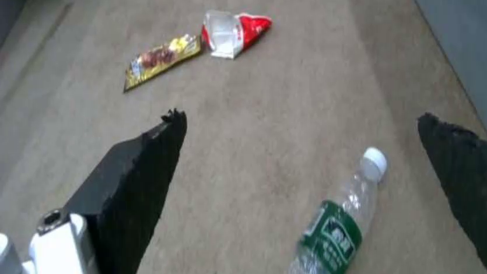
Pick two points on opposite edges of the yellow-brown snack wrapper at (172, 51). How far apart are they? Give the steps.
Physical size ≈ 19.4 cm
Edges: (125, 76), (199, 38)
Size in pixels = sqrt((199 - 125)^2 + (76 - 38)^2) = 83 px
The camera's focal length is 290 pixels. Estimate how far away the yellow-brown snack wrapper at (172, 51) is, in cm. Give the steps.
Distance = focal length * physical size / size in pixels = 290 * 19.4 / 83 = 67.8 cm
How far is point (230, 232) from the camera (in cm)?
41.5
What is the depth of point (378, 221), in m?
0.369
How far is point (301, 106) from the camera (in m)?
0.508
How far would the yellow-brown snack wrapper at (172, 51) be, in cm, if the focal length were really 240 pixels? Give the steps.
Distance = focal length * physical size / size in pixels = 240 * 19.4 / 83 = 56.1 cm
